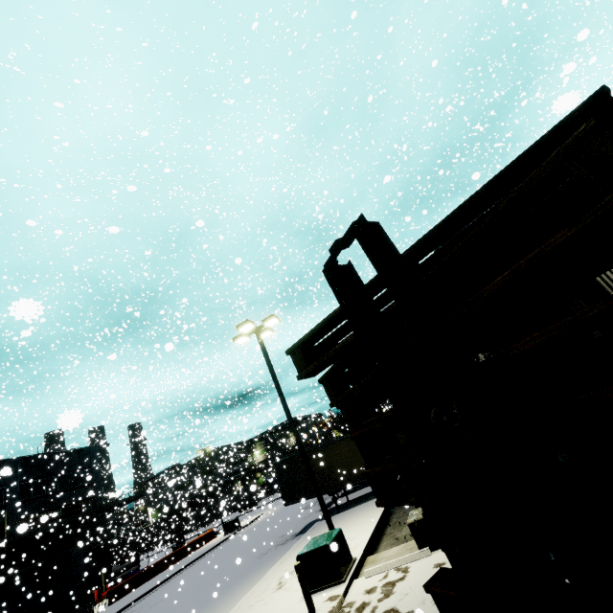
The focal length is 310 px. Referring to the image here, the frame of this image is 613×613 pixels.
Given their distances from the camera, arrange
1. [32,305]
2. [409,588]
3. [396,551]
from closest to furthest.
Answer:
[32,305], [409,588], [396,551]

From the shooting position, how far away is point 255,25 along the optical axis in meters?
6.04

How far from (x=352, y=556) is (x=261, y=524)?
25580 millimetres

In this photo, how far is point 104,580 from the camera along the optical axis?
3139cm

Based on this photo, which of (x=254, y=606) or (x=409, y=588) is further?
(x=254, y=606)

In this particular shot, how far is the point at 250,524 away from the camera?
35031mm

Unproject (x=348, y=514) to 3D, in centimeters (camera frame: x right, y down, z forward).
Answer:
(237, 1183, 1741)

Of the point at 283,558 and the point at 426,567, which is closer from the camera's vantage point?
the point at 426,567

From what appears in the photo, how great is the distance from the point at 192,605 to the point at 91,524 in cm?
2647

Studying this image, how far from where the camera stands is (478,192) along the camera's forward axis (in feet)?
4.45

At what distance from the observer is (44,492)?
3116cm

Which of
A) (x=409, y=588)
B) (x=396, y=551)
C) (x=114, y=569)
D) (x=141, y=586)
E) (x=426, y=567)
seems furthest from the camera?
(x=114, y=569)

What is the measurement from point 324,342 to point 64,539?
43.7 metres

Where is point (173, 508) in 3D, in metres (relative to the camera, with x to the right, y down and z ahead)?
(-34.06, 51.76, 78.69)

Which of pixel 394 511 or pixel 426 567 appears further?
pixel 394 511

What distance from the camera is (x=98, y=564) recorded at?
31.8 meters

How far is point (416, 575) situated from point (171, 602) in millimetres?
17361

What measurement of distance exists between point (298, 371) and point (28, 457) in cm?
4356

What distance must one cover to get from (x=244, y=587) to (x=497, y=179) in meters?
19.2

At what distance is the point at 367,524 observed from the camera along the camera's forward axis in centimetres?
1402

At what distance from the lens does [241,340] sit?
1513 centimetres

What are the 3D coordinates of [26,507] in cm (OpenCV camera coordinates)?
(-2681, 1920, 2933)

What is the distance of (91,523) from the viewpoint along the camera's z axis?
109ft
